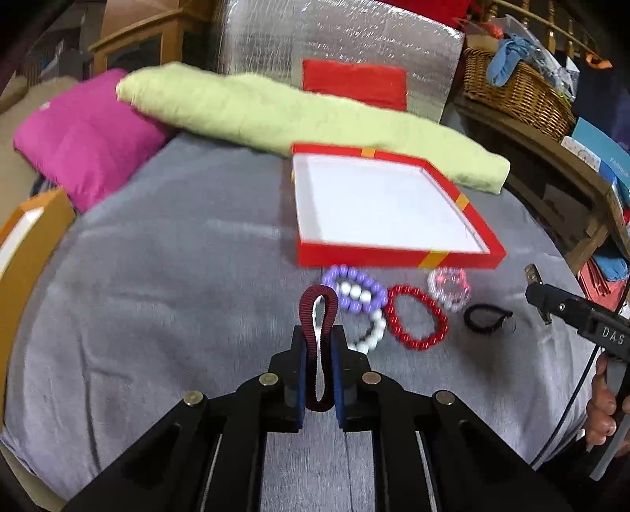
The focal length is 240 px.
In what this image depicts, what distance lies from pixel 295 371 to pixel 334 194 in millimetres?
269

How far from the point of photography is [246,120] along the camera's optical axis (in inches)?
13.29

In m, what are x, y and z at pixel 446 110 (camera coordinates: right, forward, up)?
(0.617, 0.821, 0.744)

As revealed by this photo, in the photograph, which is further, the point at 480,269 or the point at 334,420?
the point at 480,269

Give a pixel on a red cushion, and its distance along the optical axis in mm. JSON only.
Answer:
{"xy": [354, 81], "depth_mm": 692}

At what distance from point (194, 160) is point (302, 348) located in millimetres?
393

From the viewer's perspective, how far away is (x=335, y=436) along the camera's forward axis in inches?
5.07

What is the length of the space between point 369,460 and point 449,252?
20.6 centimetres

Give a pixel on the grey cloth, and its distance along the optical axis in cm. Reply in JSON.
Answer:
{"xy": [177, 276], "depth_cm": 19.4}

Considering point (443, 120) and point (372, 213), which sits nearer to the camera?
point (372, 213)

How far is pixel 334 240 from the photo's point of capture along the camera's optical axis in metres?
0.246

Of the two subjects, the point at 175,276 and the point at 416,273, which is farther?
the point at 416,273

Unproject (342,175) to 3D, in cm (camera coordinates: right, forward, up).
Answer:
(4.3, 35.5, 14.8)

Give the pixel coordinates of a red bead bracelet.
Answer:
(417,317)

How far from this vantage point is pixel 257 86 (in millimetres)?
466

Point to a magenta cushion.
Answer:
(83,134)

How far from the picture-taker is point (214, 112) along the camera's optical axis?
1.048 ft

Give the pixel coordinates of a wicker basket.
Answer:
(516, 91)

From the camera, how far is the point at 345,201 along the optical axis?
0.301 metres

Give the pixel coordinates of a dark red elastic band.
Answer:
(318, 299)

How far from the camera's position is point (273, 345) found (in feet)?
0.545

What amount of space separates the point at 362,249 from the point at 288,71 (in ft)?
3.079

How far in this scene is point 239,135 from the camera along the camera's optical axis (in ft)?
1.173
